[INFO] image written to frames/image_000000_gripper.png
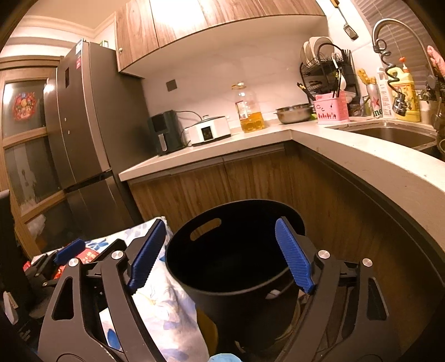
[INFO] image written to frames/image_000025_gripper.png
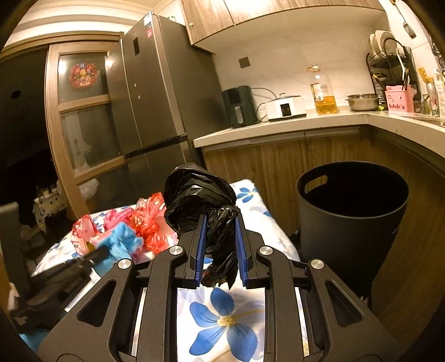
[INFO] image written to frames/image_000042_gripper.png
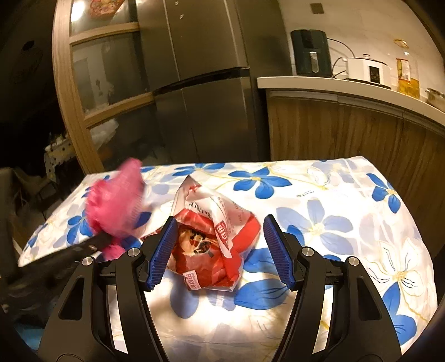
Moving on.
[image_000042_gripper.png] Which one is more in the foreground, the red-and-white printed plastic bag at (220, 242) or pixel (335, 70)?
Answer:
The red-and-white printed plastic bag at (220, 242).
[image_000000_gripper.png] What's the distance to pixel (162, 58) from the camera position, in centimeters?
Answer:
97.2 centimetres.
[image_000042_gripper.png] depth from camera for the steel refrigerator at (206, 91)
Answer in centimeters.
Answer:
68.3 centimetres.
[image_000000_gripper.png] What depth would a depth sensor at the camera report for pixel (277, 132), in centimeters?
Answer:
68.2 centimetres.
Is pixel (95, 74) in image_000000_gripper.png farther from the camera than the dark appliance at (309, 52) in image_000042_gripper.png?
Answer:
Yes.
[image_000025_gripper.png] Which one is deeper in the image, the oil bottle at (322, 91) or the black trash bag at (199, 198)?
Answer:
The oil bottle.
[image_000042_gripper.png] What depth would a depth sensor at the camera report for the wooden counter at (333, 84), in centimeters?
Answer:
43.0 centimetres.
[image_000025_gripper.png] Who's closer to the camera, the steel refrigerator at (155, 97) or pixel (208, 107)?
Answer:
The steel refrigerator at (155, 97).
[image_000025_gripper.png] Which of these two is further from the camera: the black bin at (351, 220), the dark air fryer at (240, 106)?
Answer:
The dark air fryer.
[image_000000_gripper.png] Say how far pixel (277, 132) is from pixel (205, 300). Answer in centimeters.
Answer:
67.6 centimetres.
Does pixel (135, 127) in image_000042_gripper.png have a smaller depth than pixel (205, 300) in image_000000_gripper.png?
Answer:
No.
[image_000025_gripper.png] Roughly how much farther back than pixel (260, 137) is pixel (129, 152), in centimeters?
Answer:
36.6 centimetres.
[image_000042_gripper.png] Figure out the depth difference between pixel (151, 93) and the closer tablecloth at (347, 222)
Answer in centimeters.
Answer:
84.1 centimetres.
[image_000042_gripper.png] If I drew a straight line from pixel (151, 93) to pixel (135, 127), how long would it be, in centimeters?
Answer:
25.7 centimetres.
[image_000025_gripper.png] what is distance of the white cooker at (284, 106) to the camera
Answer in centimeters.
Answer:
89.9 centimetres.
